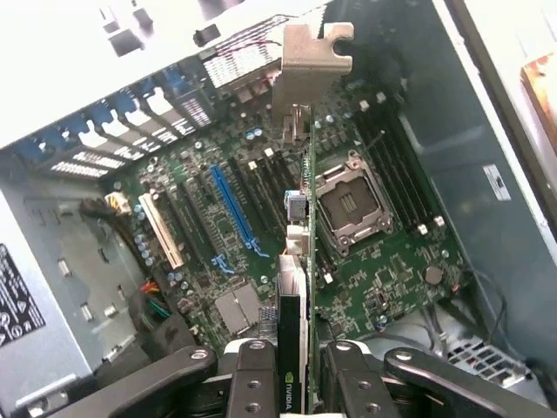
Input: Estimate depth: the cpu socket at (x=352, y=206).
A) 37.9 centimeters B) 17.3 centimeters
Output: A
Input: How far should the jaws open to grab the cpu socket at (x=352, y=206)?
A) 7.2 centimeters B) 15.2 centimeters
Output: A
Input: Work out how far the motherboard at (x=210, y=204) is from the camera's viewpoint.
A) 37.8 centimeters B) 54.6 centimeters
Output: A
